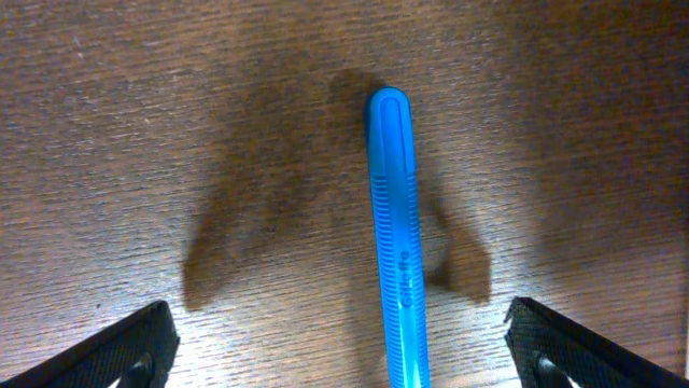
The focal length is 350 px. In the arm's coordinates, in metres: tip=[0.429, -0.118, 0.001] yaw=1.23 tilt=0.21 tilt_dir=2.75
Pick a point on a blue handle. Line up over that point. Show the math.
Blue handle: pixel (394, 237)
Spot straight below the gripper: (342, 299)
Offset right in the picture ≈ 0.012 m
Offset up in the picture ≈ 0.025 m
Picture right, in the arm's axes = (cos(yaw), sin(yaw)) = (cos(1.23), sin(1.23)) = (0.334, 0.942)
Picture up, in the arm's axes = (-sin(yaw), cos(yaw)) = (-0.942, 0.334)
Move = offset right × picture right + offset up × picture up = 0.012 × (0.334, 0.942) + 0.025 × (-0.942, 0.334) = (-0.020, 0.020) m
Goal = tip + move = (0.429, -0.118) + (-0.020, 0.020) = (0.409, -0.098) m
Distance to move = √((-0.020)² + 0.020²) = 0.028 m
Lined up already (within 0.02 m)? 0.028 ≥ 0.02, so no
